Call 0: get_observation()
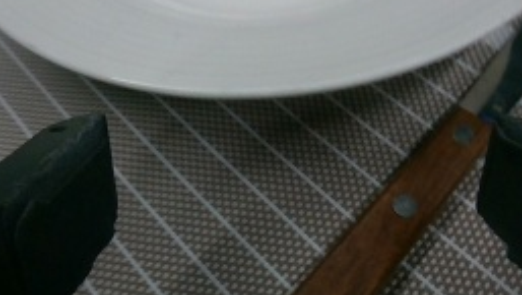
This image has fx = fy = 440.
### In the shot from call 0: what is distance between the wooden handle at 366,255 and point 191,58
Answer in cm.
The wooden handle at 366,255 and point 191,58 sit about 6.7 cm from each other.

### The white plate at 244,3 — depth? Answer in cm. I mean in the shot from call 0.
From where the picture was taken, the white plate at 244,3 is about 15.8 cm away.

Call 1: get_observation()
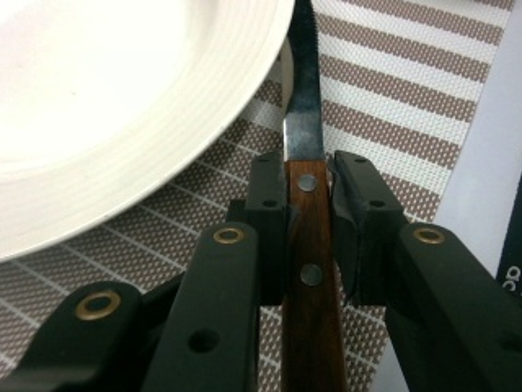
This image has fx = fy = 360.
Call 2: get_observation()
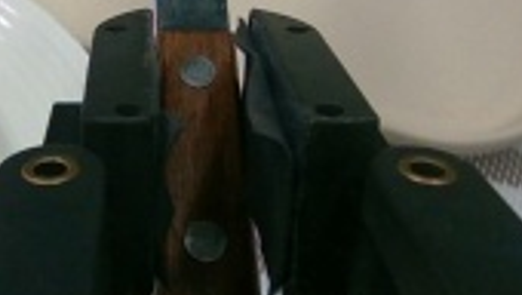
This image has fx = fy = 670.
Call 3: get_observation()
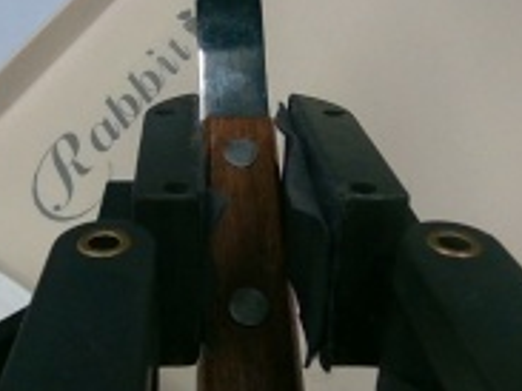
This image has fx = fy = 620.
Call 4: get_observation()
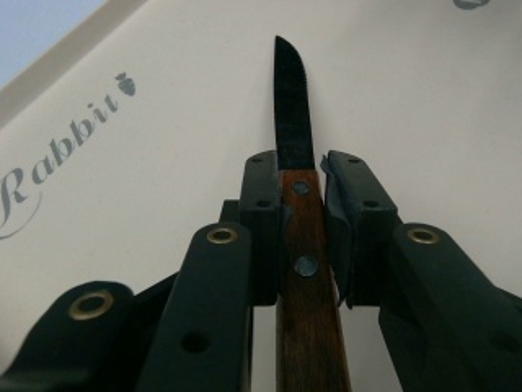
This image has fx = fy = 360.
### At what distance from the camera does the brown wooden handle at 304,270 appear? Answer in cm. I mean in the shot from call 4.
The brown wooden handle at 304,270 sits 8.9 cm from the camera.

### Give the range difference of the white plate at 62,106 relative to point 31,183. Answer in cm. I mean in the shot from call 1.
The difference in camera distance, the white plate at 62,106 minus point 31,183, is 4.1 cm.

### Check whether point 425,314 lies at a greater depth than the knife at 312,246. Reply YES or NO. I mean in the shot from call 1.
NO.

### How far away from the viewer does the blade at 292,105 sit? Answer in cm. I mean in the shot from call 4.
The distance between the camera and the blade at 292,105 comes out to 14.4 cm.

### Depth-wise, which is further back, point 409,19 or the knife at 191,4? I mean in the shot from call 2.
Of point 409,19 and the knife at 191,4, the camera is farther from point 409,19.

